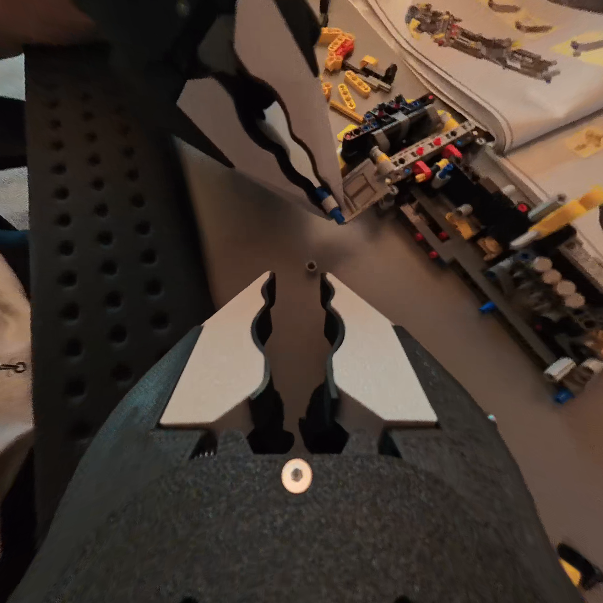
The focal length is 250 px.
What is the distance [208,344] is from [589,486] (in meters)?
0.219

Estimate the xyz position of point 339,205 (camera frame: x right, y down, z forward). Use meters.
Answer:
(0.024, -0.059, 0.155)

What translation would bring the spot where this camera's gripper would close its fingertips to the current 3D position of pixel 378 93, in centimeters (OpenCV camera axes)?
(7.1, -17.6, 8.0)

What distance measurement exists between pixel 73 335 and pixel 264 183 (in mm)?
137

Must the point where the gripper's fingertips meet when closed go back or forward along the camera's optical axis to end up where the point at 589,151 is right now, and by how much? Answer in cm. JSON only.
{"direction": "forward", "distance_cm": 5.6}

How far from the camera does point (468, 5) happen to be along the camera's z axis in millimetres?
271

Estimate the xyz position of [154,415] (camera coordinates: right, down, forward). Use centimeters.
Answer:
(-3.8, 2.9, 6.5)

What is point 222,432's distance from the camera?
6.3 cm

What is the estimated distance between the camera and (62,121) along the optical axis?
0.610ft

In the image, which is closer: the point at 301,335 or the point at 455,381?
the point at 455,381

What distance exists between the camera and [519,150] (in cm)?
20.8

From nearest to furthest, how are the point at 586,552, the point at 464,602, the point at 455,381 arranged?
the point at 464,602
the point at 455,381
the point at 586,552

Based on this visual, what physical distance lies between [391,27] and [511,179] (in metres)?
0.202

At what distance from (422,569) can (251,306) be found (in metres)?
0.086

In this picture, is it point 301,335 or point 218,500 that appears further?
point 301,335

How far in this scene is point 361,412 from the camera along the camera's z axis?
66 millimetres

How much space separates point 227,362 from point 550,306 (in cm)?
19.3

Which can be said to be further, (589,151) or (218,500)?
(589,151)

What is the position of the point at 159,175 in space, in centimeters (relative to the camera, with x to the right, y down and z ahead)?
(-9.9, -8.8, 17.6)

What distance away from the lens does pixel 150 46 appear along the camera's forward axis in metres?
0.117

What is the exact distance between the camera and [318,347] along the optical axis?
0.162 metres

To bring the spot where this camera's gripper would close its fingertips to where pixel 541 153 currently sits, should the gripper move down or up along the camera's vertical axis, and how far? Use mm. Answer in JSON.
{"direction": "up", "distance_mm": 107}

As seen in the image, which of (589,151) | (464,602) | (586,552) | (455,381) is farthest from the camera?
(589,151)

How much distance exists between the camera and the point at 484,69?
231mm

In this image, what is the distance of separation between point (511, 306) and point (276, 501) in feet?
0.623

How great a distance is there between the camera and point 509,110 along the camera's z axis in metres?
0.203

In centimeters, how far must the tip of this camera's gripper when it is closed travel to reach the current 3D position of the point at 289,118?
8.1
